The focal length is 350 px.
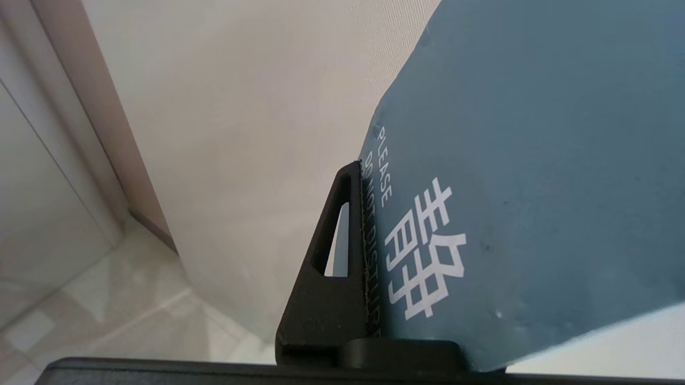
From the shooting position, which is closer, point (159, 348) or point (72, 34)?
point (72, 34)

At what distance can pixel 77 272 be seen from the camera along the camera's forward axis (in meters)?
0.94

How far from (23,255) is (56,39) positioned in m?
0.53

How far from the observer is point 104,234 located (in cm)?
95.0

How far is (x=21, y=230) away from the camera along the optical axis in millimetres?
757

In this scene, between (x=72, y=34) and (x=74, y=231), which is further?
(x=74, y=231)

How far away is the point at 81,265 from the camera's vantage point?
3.102ft

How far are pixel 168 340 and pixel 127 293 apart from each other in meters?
0.18

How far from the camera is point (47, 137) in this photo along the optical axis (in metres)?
0.67

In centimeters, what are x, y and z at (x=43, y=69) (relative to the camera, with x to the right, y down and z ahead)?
(-51.8, -21.5, 59.3)

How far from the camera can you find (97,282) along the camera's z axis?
3.133ft

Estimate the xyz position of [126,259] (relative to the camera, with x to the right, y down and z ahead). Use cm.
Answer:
(-63.0, 19.2, 99.8)

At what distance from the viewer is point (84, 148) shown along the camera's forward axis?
2.469ft

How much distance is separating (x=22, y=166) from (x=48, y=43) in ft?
0.84

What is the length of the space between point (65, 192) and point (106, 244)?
239 millimetres

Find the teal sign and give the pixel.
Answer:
[524, 160]

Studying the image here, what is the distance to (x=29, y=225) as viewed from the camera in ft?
2.52
